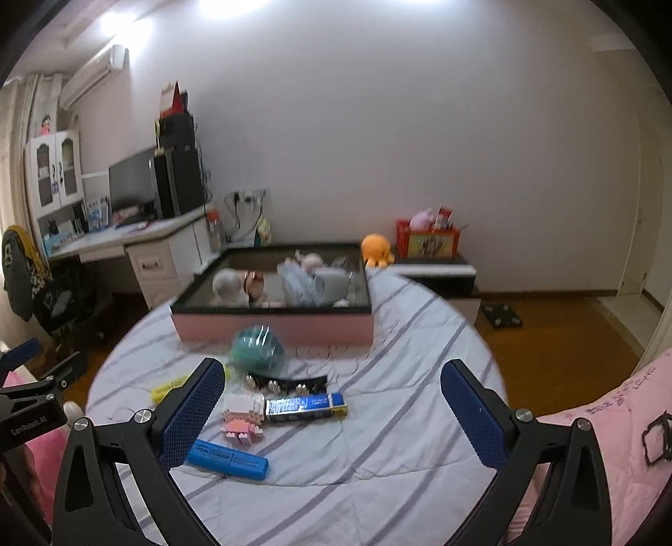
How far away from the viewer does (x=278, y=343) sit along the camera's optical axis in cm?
28.4

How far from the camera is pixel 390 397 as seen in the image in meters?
0.242

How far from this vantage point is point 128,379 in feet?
0.827

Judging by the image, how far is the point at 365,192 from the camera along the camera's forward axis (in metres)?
1.385

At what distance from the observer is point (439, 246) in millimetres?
1282

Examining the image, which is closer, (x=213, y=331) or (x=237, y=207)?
(x=213, y=331)

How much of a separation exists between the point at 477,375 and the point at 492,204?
1521mm

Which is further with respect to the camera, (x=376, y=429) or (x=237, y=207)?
(x=237, y=207)

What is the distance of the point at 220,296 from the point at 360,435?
0.910ft

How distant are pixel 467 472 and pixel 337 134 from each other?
1470 millimetres

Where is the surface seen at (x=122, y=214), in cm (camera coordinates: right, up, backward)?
(-157.5, 55.5, -142.5)

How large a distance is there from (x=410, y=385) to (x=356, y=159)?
4.340 ft

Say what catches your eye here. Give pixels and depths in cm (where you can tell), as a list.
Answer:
- blue marker [229, 458]: 17.4 cm
- red box [426, 239]: 127.2 cm
- blue-and-silver flat pack [306, 407]: 22.7 cm
- pink box [276, 328]
- low cabinet [437, 269]: 121.7 cm
- yellow highlighter [167, 388]

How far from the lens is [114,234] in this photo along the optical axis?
3.614 ft

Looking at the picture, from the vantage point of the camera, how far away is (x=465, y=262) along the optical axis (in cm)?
127.4

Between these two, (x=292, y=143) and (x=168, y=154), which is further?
(x=292, y=143)

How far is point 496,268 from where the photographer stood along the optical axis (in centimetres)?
154.3

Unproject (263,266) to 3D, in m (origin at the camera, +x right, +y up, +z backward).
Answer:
(-0.136, 0.044, -0.517)
